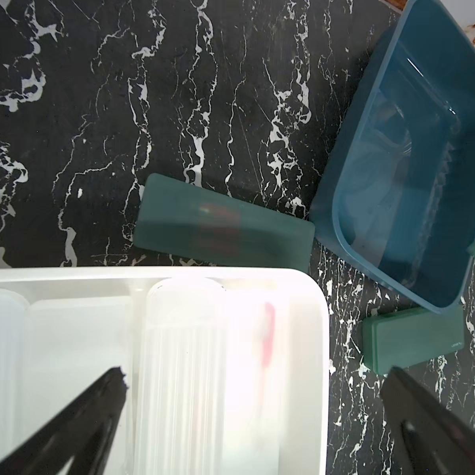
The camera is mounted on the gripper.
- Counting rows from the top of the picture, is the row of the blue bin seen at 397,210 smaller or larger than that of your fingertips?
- smaller
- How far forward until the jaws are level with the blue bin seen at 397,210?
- ~31.7 centimeters
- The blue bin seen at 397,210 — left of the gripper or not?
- no
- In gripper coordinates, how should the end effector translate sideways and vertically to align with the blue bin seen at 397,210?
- 21.8 centimeters right and 7.0 centimeters down
